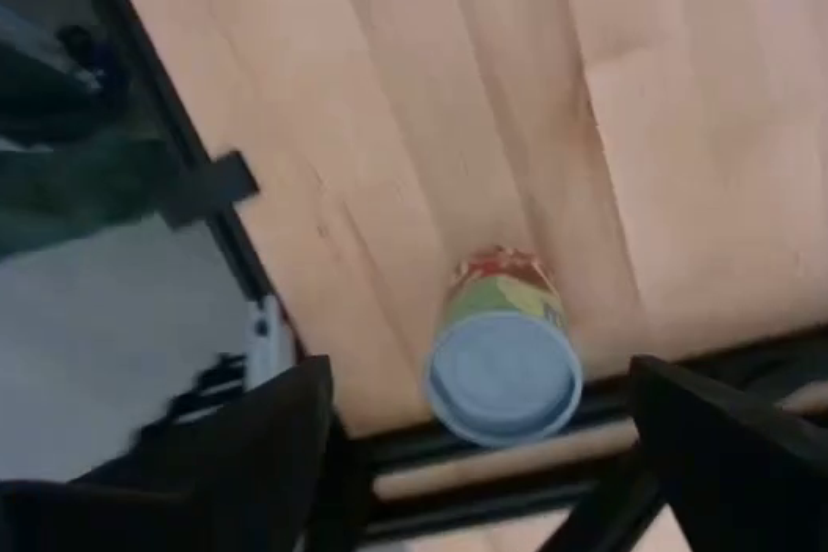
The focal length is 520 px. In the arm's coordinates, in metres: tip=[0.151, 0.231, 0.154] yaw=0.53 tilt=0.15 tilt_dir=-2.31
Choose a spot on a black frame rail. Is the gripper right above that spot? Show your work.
Black frame rail: pixel (802, 362)
Spot straight below the gripper: (508, 188)
Offset right in the image: about 0.167 m
Offset up in the image: about -0.090 m
Image right, in the arm's axes = (cos(yaw), sin(yaw)) = (cos(0.53), sin(0.53)) = (0.863, 0.506)
Image up, in the arm's axes = (-sin(yaw), cos(yaw)) = (-0.506, 0.863)
Move = offset right * image right + offset up * image up = 0.167 * (0.863, 0.506) + (-0.090) * (-0.506, 0.863) = (0.190, 0.007) m
Target = tip + move = (0.151, 0.231) + (0.190, 0.007) = (0.341, 0.238) m
Length of the move = sqrt(0.190^2 + 0.007^2) = 0.190 m
Lined up (within 0.02 m)? 0.190 >= 0.02, so no
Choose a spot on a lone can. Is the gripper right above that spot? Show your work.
Lone can: pixel (501, 365)
Spot straight below the gripper: (508, 188)
Offset right in the image: about 0.002 m
Offset up in the image: about -0.062 m
Image right, in the arm's axes = (cos(yaw), sin(yaw)) = (cos(0.53), sin(0.53)) = (0.863, 0.506)
Image up, in the arm's axes = (-sin(yaw), cos(yaw)) = (-0.506, 0.863)
Move = offset right * image right + offset up * image up = 0.002 * (0.863, 0.506) + (-0.062) * (-0.506, 0.863) = (0.033, -0.052) m
Target = tip + move = (0.151, 0.231) + (0.033, -0.052) = (0.184, 0.179) m
Length of the move = sqrt(0.033^2 + (-0.052)^2) = 0.062 m
Lined up (within 0.02 m)? 0.062 >= 0.02, so no
